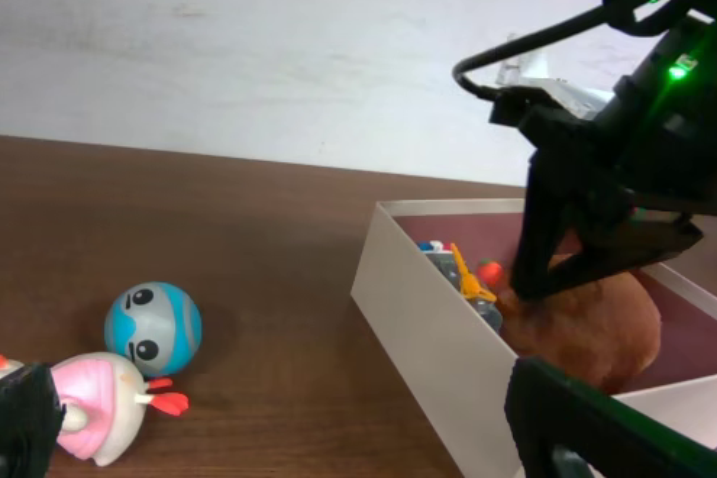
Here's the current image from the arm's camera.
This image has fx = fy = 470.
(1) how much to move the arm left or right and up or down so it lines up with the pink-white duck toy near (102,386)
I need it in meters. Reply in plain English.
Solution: Lining up the fingers on the pink-white duck toy near (102,386) means moving them 0.092 metres left and 0.106 metres down.
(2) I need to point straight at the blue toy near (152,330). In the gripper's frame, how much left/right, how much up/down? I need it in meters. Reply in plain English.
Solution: The sideways and vertical offset from the gripper's axis to the blue toy near (152,330) is 0.077 metres left and 0.105 metres down.
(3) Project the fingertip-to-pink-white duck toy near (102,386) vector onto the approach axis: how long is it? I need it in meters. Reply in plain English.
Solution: Projected onto the approach axis, the distance from the fingertips to the pink-white duck toy near (102,386) comes to 0.102 metres.
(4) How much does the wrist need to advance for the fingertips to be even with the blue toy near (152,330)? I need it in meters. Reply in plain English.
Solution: To be level with the blue toy near (152,330), the gripper must still advance 0.143 metres.
